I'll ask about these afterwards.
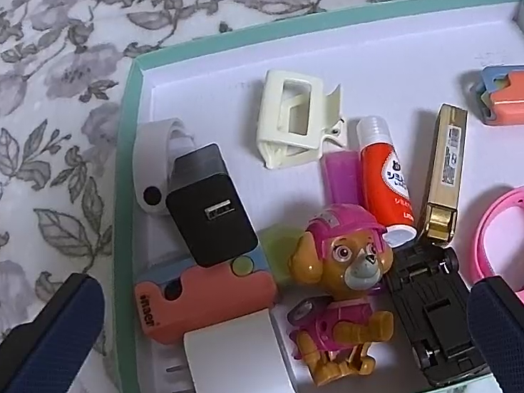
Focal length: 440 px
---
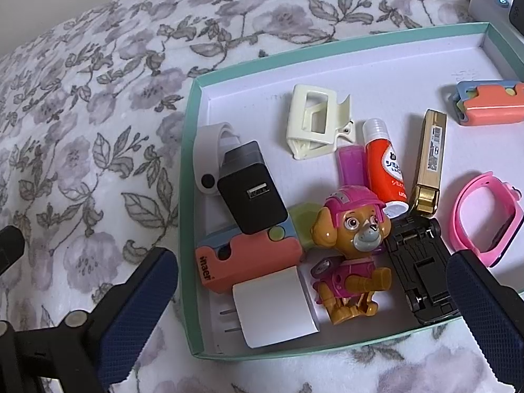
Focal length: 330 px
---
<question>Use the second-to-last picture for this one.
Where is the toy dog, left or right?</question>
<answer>Right.</answer>
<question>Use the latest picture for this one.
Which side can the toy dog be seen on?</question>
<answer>Right.</answer>
